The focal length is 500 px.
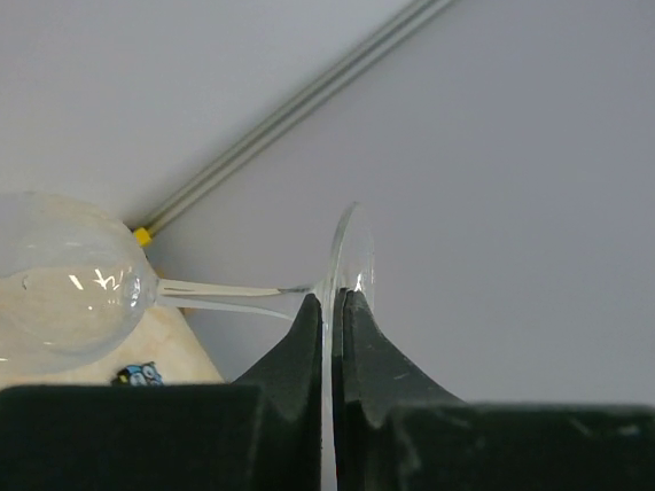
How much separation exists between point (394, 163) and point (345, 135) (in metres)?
0.09

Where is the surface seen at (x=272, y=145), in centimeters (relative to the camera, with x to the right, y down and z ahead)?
(-9.3, -17.0, 83.9)

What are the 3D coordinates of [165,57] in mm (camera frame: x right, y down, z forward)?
(-163, -189, 498)

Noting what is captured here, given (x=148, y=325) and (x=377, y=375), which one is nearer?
(x=377, y=375)

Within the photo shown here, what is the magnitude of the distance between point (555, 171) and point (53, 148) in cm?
66.0

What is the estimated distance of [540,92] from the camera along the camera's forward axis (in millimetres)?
717

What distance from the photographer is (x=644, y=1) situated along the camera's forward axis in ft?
2.19

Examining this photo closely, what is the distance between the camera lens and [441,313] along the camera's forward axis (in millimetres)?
799

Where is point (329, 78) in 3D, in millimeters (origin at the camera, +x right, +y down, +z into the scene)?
(4, -264, 779)

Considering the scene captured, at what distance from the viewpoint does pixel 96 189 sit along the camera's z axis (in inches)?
26.59

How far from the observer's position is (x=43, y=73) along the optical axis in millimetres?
415

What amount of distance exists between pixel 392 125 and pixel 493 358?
0.40 metres

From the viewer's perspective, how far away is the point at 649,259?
0.70m

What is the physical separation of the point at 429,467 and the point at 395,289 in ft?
2.60

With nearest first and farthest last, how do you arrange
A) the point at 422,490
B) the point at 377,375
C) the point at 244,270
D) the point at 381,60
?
1. the point at 422,490
2. the point at 377,375
3. the point at 381,60
4. the point at 244,270

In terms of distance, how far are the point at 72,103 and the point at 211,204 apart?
416 mm

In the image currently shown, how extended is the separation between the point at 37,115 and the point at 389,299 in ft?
1.83

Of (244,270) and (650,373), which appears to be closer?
(650,373)

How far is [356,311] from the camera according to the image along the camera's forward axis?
12.3 cm

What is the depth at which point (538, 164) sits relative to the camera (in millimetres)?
731

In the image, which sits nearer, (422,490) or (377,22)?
(422,490)

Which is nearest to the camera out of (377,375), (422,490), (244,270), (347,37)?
(422,490)

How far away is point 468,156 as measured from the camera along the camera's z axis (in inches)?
29.80
